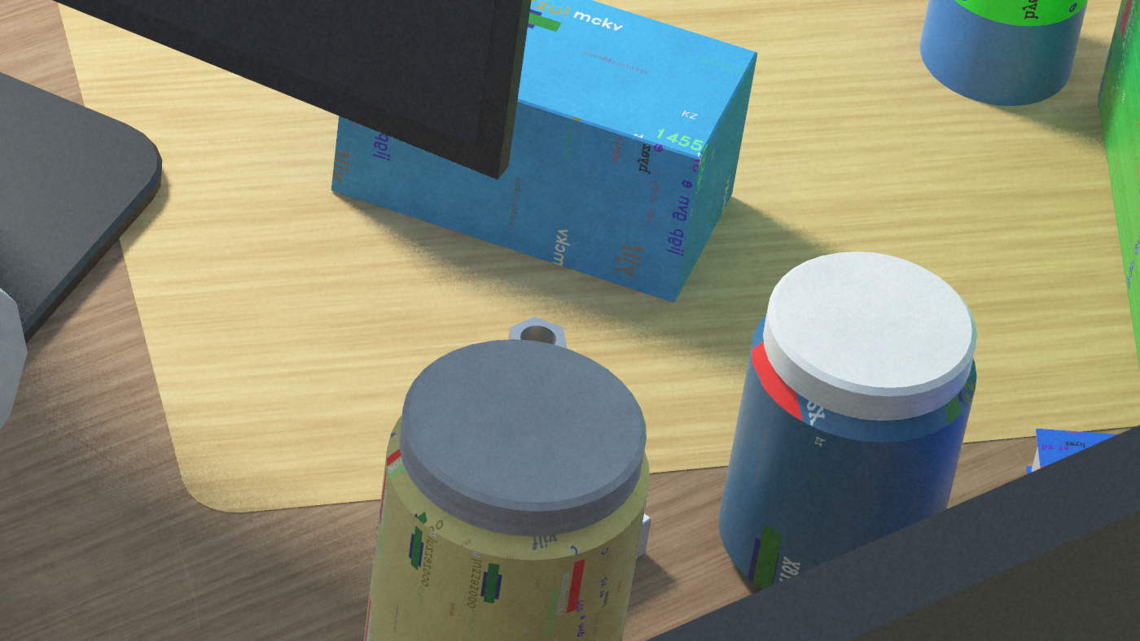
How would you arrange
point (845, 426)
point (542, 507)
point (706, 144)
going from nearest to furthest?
point (542, 507), point (845, 426), point (706, 144)

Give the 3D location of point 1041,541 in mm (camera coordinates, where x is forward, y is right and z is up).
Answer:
(975, 98, -46)

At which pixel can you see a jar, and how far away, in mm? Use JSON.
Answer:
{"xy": [510, 500], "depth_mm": 1429}

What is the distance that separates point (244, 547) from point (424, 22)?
0.201 m

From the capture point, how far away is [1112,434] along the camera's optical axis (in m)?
1.649

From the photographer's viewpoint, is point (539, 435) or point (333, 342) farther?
point (333, 342)

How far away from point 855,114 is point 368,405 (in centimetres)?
25.7

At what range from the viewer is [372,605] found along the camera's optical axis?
150.1 centimetres

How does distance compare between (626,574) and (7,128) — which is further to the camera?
(7,128)

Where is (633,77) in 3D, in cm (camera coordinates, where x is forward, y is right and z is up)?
(168.3, 2.3, 8.7)

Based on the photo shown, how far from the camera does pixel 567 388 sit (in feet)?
4.816

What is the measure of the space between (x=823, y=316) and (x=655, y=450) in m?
0.122

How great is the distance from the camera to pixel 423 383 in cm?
146.2

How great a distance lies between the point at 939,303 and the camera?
1557mm

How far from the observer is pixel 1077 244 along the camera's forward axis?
5.746 feet

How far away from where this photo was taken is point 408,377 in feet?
5.438

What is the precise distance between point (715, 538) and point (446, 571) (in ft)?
0.619

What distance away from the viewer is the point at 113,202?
5.554 ft
